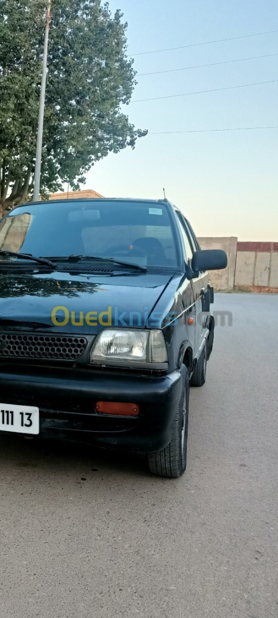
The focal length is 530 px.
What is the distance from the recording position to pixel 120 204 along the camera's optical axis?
13.2 ft

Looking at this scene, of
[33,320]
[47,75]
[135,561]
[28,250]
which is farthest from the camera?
[47,75]

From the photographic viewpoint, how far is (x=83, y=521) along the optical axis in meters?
2.52

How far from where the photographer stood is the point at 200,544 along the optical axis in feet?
7.80

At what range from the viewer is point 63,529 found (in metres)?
2.44

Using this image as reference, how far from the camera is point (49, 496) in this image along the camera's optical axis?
9.04 feet

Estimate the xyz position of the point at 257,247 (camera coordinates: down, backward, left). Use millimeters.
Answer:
(-3388, -29247, -6561)

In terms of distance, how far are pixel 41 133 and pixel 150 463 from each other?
16.3 metres

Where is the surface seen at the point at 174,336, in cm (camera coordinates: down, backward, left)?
(14, -279, -19)

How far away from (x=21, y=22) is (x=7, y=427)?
2009cm

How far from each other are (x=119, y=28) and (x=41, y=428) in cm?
2301

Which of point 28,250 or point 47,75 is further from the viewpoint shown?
point 47,75

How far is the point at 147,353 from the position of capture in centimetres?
257

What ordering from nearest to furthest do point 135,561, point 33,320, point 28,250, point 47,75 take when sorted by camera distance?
point 135,561, point 33,320, point 28,250, point 47,75

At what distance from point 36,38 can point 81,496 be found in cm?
2024

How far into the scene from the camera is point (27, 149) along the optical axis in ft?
63.1

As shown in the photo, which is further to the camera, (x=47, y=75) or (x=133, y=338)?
(x=47, y=75)

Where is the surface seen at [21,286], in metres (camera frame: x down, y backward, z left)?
(-0.13, -2.97, 0.66)

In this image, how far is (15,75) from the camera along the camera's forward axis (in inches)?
742

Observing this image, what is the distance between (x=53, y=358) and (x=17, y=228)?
184 centimetres

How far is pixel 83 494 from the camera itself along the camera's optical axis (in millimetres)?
2795

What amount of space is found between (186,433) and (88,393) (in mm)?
908

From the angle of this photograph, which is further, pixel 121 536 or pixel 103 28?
pixel 103 28
